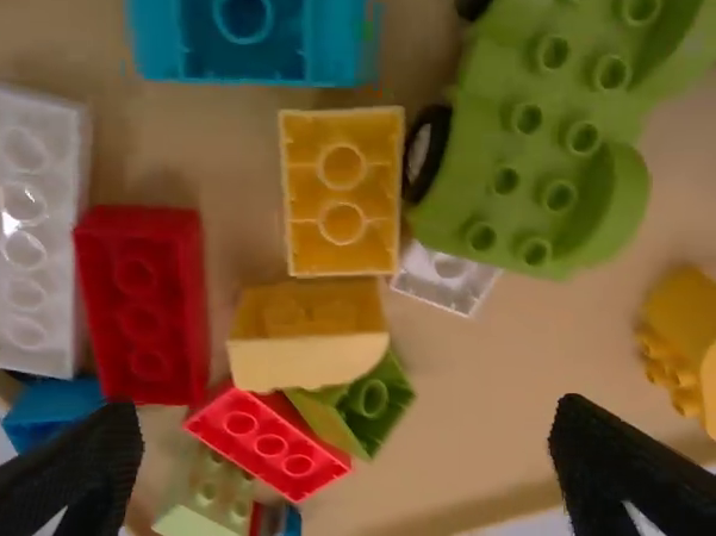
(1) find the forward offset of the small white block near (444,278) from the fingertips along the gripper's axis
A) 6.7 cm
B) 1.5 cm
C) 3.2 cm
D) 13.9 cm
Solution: A)
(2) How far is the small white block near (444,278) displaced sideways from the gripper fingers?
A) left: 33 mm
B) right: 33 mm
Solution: B)
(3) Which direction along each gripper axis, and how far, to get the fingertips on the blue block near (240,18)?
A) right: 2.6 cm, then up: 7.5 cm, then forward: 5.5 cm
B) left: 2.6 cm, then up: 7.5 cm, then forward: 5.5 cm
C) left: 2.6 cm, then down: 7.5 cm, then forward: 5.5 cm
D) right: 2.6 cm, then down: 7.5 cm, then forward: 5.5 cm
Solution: B)
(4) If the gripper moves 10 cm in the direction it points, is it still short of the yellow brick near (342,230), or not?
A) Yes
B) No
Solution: B)
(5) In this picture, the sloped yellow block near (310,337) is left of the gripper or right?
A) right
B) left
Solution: B)
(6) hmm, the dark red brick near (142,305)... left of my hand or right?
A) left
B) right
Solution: A)
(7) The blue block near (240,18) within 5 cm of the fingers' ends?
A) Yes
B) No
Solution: B)
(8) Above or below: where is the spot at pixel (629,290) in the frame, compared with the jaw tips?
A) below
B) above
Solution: B)
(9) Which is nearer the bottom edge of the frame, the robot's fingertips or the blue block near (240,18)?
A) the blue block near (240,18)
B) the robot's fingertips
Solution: B)
